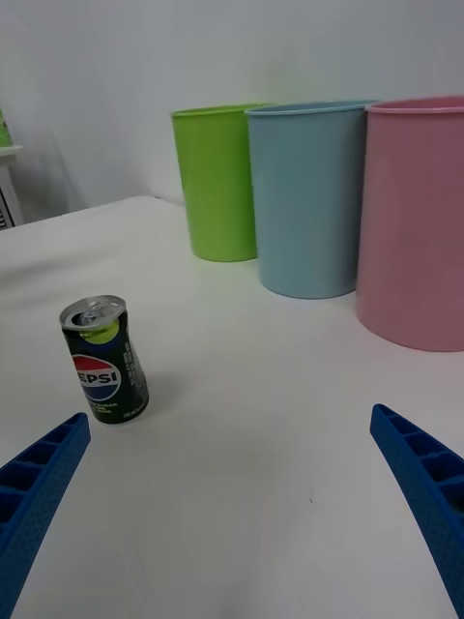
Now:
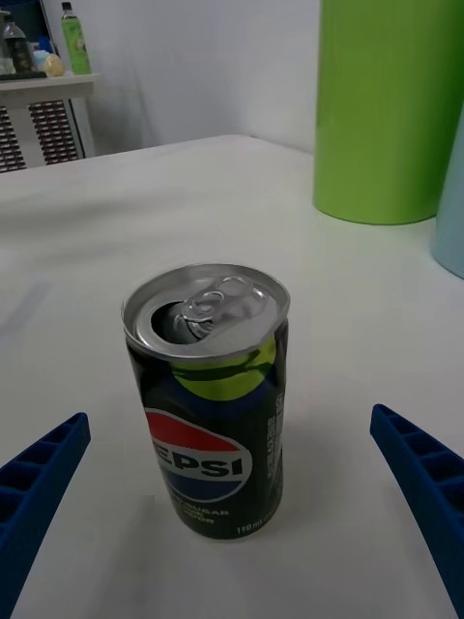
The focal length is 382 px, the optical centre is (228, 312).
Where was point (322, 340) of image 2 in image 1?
[181, 335]
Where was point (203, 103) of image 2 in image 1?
[115, 171]
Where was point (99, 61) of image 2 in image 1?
[18, 131]
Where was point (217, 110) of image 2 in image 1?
[126, 177]
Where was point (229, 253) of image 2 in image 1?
[131, 291]
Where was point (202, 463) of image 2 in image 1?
[98, 376]
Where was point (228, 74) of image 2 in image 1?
[132, 151]
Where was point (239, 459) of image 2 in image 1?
[114, 372]
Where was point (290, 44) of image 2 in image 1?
[172, 133]
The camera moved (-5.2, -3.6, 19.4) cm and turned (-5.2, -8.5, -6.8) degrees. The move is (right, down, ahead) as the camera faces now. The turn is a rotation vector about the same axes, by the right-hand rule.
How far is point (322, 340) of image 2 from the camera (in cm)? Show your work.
Same point in image 1: (181, 335)
Lens distortion: small
Without the rotation = (181, 335) rotated by (5.2, 8.5, 6.8) degrees = (238, 298)
Disparity in x = 238 - 322 = -84 px
Pixels from centre = 238 - 228 = 10 px
Depth = (focal length * move right - pixels from centre * move ahead) / disparity = (382 * (-5.2) - 10 * 19.4) / (-84) = (-1986.4 - 194) / (-84) = -2180.4 / (-84) = 26.0 cm
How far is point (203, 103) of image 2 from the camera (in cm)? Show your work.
Same point in image 1: (115, 171)
Lens distortion: small
Without the rotation = (115, 171) rotated by (5.2, 8.5, 6.8) degrees = (191, 126)
Disparity in y = 126 - 103 = 23 px
Pixels from centre = 126 - 312 = -186 px
Depth = (focal length * move down - pixels from centre * move ahead) / disparity = (382 * (-3.6) - (-186) * 19.4) / 23 = (-1375.2 - (-3608.4)) / 23 = 2233.2 / 23 = 97.1 cm
